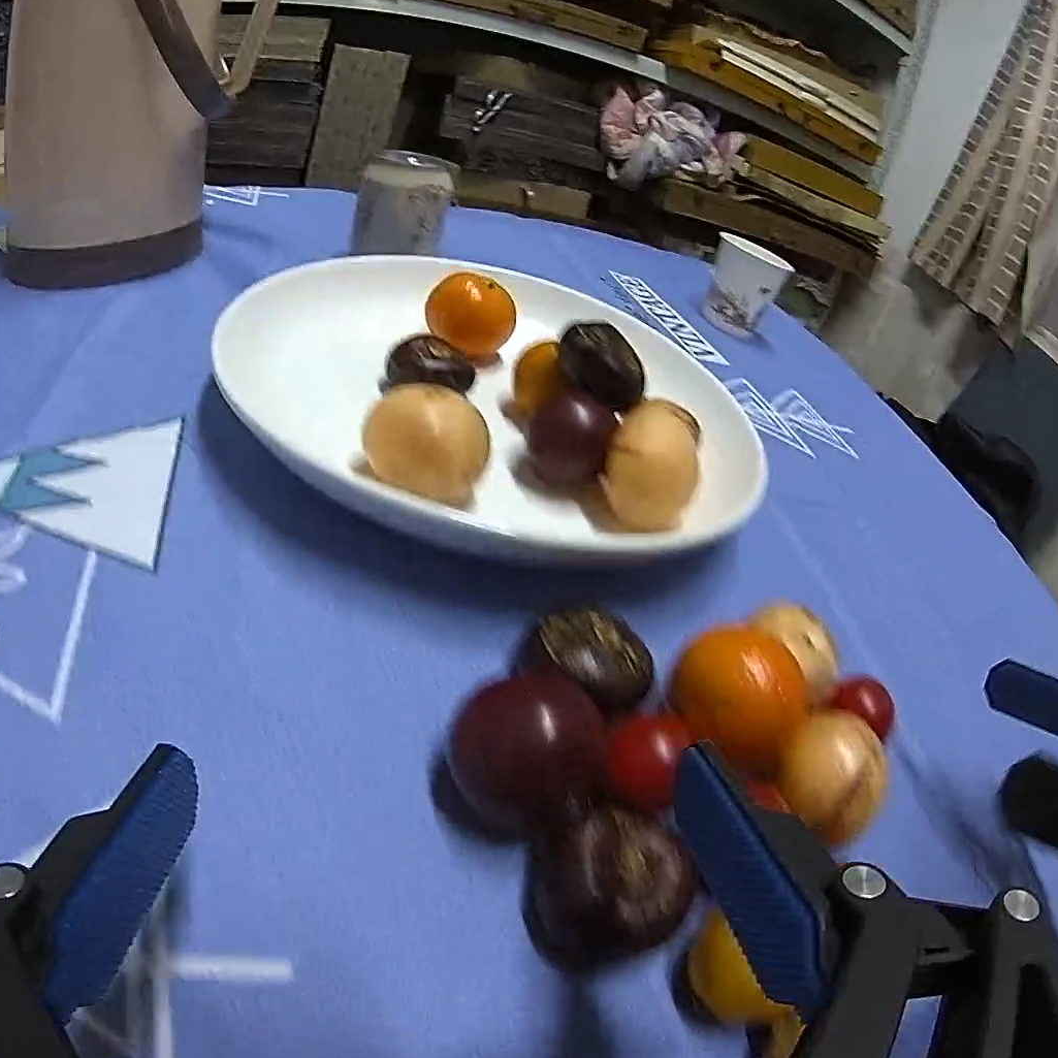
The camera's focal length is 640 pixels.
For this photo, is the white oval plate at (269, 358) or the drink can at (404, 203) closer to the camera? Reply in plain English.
Between the white oval plate at (269, 358) and the drink can at (404, 203), the one that comes first in depth is the white oval plate.
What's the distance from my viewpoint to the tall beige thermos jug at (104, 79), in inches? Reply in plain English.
The estimated depth of the tall beige thermos jug at (104, 79) from the camera is 9.9 in.
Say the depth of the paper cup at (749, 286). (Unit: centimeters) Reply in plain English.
The distance between the lens and the paper cup at (749, 286) is 46.9 cm.
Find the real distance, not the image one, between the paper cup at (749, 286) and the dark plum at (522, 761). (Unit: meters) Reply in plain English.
The dark plum at (522, 761) lies at a distance from the paper cup at (749, 286) of about 0.513 m.
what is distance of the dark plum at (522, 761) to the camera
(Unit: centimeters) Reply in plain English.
The depth of the dark plum at (522, 761) is 14.0 cm.
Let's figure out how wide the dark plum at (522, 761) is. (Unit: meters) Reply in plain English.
The dark plum at (522, 761) is roughly 0.039 m across.
